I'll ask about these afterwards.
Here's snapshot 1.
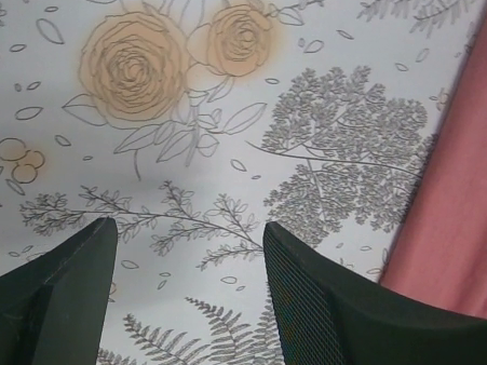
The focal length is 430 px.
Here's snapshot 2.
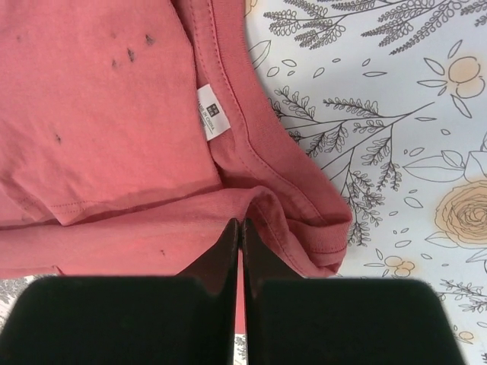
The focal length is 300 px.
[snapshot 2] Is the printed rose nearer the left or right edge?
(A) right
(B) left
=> (A)
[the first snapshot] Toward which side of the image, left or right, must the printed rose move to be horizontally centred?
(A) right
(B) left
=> (A)
